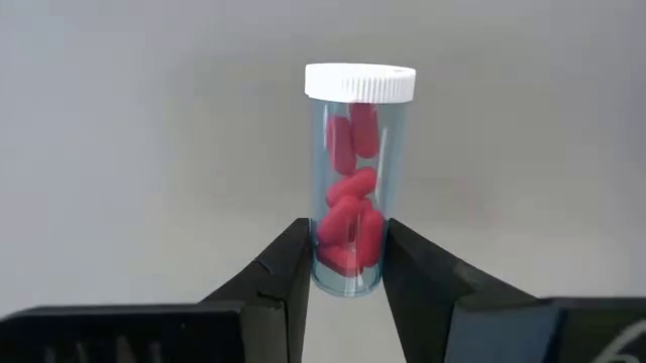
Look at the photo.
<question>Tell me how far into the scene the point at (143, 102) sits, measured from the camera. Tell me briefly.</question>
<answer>Depth: 5.3 inches.</answer>
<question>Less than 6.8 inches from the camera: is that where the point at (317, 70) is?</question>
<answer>Yes.</answer>
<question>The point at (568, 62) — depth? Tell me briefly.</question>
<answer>4.4 inches, roughly.</answer>
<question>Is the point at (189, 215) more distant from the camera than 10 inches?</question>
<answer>No.</answer>
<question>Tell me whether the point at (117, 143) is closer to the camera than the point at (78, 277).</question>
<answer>Yes.</answer>
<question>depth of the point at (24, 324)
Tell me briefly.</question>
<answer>About 1.3 inches from the camera.</answer>
